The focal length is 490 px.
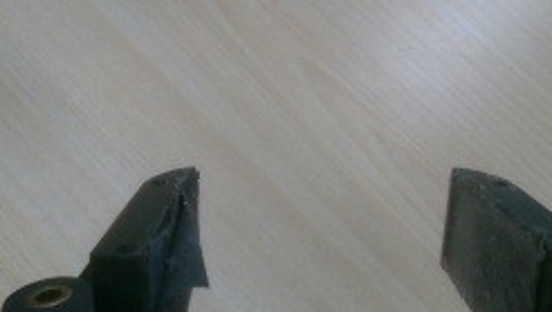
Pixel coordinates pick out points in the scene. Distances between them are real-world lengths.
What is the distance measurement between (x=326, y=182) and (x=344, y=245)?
2.9 cm

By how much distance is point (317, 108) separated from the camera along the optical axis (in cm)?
23.6

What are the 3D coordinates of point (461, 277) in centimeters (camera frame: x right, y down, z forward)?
(3.9, 2.6, 10.2)

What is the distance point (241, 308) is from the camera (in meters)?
0.176

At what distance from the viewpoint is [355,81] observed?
0.253 meters

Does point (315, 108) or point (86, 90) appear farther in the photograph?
point (315, 108)

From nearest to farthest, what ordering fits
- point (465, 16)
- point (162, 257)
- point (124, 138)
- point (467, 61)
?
point (162, 257) < point (124, 138) < point (467, 61) < point (465, 16)

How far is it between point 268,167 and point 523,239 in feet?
0.458

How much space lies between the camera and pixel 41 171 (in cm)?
17.9

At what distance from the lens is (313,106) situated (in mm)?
236

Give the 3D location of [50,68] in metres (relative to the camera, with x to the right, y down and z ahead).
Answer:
(-0.093, -0.036, 0.202)

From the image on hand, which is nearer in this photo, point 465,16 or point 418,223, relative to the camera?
point 418,223

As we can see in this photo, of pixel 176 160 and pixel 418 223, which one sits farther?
pixel 418 223

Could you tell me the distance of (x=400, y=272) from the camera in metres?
0.204

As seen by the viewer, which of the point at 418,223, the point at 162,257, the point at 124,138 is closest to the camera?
the point at 162,257

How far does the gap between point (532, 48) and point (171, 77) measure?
24.1 cm

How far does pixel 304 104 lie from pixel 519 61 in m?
0.163

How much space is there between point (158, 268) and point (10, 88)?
153 millimetres

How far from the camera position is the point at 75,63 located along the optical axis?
207 millimetres

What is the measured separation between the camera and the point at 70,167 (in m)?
0.183

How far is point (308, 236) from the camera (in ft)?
0.653

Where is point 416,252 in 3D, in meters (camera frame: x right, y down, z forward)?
(0.061, 0.042, 0.211)

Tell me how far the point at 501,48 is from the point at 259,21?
0.530ft
